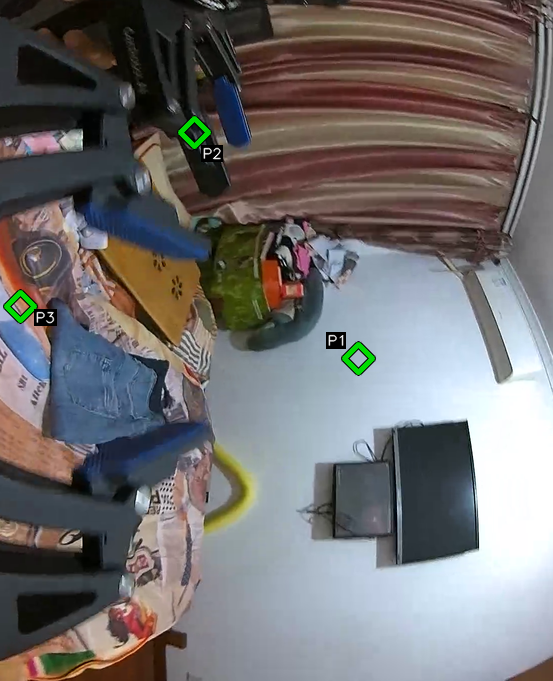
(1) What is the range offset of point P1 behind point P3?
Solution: 149 centimeters
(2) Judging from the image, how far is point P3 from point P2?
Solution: 36 centimeters
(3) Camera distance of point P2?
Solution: 12 centimeters
